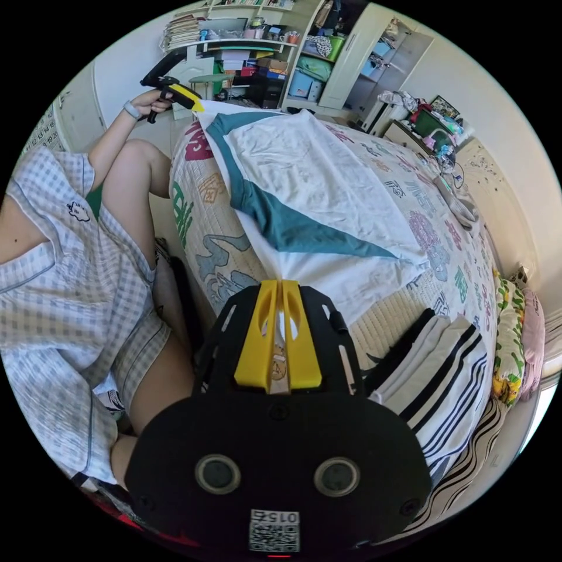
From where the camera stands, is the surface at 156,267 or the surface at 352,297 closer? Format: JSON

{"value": "surface at 352,297"}

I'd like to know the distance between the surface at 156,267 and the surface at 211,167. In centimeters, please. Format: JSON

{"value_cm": 44.1}

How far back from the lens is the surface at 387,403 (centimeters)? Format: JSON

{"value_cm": 14.8}

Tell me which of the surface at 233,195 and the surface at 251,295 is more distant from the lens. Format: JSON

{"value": "surface at 233,195"}

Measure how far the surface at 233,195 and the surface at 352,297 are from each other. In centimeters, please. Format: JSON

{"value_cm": 23.2}

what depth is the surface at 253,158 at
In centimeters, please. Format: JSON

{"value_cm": 24.3}

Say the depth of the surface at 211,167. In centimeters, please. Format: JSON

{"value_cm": 23.7}

